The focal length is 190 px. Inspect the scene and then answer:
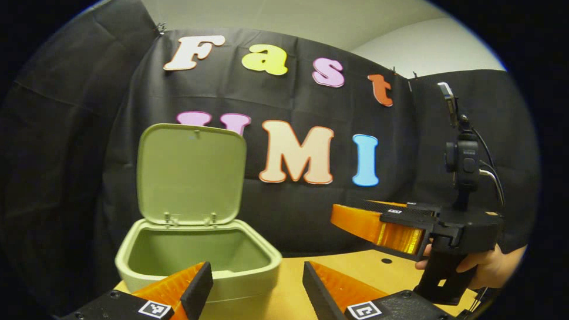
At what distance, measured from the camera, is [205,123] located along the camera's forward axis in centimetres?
68.4

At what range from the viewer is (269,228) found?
719mm

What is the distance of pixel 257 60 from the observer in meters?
0.777

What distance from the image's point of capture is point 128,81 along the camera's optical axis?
0.549 m

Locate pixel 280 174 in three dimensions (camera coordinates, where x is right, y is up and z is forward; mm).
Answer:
(-16, -67, 750)

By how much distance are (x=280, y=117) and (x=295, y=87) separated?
19.7 centimetres

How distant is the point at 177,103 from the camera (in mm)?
655

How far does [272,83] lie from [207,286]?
852 millimetres

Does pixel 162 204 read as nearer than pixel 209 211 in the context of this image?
Yes

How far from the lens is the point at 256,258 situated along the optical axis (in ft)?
0.793

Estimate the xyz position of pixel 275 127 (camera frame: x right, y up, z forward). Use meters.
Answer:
(-0.034, 0.153, 0.761)

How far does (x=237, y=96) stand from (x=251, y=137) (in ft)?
0.719

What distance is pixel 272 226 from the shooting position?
722mm

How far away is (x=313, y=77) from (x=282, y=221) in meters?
0.787

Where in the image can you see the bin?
[234, 286]

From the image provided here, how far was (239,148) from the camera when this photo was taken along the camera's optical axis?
31.3cm

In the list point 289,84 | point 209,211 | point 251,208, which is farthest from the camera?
point 289,84

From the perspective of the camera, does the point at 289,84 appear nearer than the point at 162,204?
No
